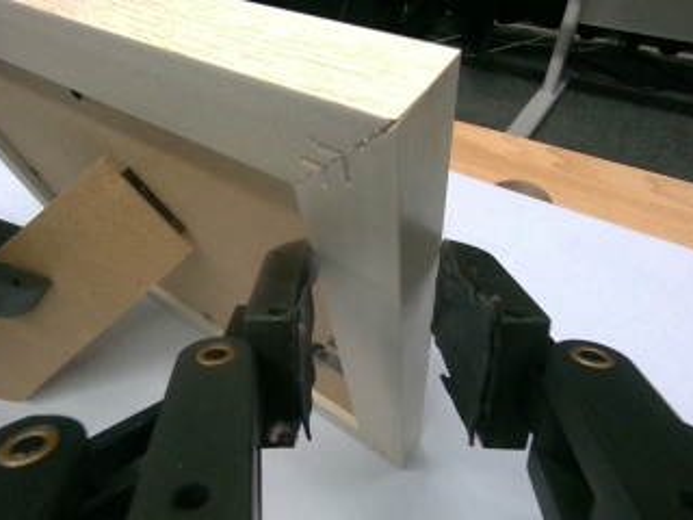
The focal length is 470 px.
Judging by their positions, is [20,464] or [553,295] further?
[553,295]

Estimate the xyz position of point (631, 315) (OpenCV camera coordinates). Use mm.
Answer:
(163, 32, 276)

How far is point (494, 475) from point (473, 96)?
5.214ft

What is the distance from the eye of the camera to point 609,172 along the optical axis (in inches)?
15.59

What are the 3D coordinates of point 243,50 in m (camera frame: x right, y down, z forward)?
(-0.018, -0.037, 0.083)

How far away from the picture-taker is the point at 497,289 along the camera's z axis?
0.268 ft

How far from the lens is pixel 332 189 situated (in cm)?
8.6

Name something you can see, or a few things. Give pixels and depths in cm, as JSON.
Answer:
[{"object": "fibreboard stand", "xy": [98, 265], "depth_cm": 19.7}]

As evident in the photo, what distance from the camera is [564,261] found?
30.5 centimetres

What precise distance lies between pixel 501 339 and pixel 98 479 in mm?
60

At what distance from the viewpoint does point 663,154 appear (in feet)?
4.504

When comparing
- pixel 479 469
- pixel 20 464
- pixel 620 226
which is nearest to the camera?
pixel 20 464

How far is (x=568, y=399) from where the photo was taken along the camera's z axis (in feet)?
0.204

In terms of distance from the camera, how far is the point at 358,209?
0.281 ft

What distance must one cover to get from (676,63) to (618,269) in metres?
1.792

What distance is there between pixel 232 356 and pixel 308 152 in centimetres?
3.8

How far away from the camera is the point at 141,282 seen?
20.3cm

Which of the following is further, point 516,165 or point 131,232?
point 516,165
